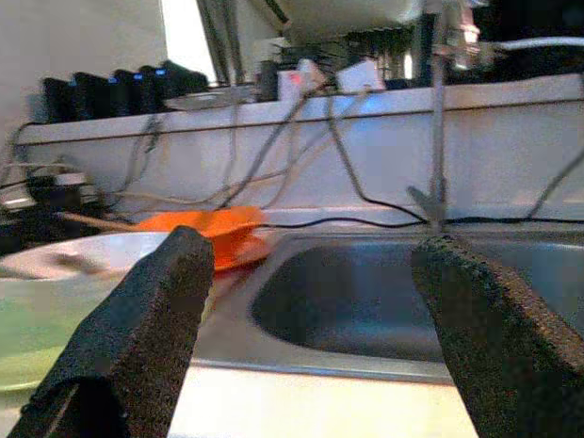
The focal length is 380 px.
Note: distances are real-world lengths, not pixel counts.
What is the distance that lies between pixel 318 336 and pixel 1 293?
0.439 meters

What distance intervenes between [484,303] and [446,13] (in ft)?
1.542

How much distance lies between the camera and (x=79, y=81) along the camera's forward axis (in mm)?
816

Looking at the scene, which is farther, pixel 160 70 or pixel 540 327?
pixel 160 70

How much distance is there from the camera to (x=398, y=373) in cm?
25.0

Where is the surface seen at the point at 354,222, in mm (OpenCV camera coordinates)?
(114, 7, 690)

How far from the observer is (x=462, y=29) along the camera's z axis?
0.405m

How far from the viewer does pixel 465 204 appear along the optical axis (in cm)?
65.7

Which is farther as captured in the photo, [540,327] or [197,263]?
[197,263]

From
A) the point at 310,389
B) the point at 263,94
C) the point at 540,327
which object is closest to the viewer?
the point at 540,327

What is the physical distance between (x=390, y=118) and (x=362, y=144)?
6.5 centimetres

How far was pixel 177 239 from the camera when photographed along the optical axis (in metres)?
0.093

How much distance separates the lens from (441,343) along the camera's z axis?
9.4cm

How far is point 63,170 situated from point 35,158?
91 millimetres

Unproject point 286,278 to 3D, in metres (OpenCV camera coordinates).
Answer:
(-0.008, 0.085, 0.542)

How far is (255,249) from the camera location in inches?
20.25

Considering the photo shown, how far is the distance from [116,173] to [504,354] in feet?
2.797

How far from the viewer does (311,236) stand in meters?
0.639

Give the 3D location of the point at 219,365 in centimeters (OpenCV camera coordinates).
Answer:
(-5.3, 10.7, 27.7)

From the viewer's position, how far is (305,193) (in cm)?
71.3

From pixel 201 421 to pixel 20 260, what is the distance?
237mm

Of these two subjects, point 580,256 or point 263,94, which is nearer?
point 580,256

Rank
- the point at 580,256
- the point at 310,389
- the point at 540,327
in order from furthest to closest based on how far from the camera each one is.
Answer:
the point at 580,256 > the point at 310,389 > the point at 540,327
